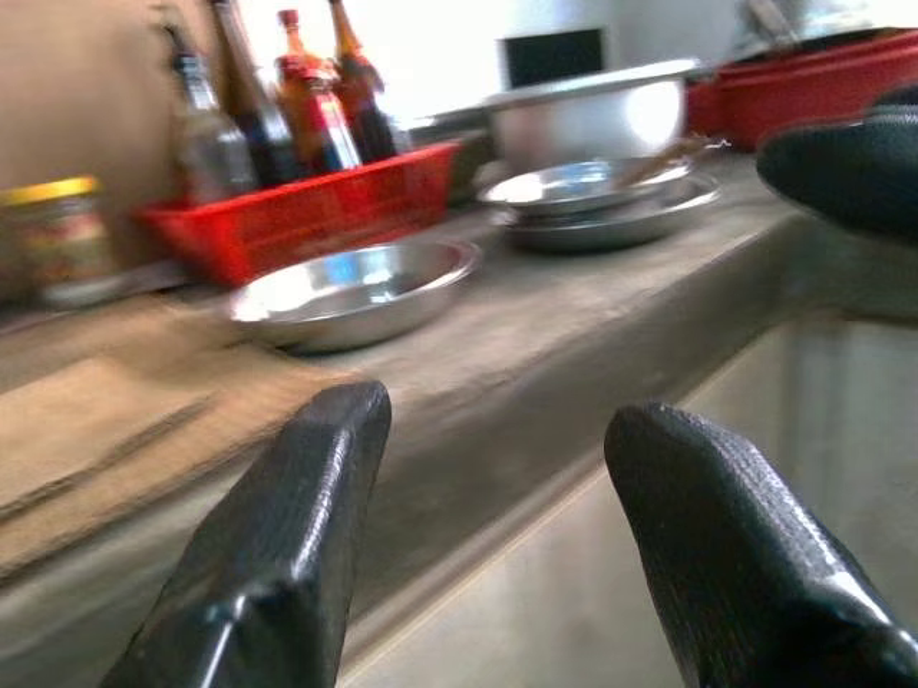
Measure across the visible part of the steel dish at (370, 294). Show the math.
True size ≈ 15.0 cm
Edge pixels: (237, 327), (472, 269)
Size in pixels = √((472 - 237)² + (327 - 269)²) = 242 px
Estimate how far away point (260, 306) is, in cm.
40.1
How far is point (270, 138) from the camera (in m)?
0.571
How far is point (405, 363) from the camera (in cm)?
31.1
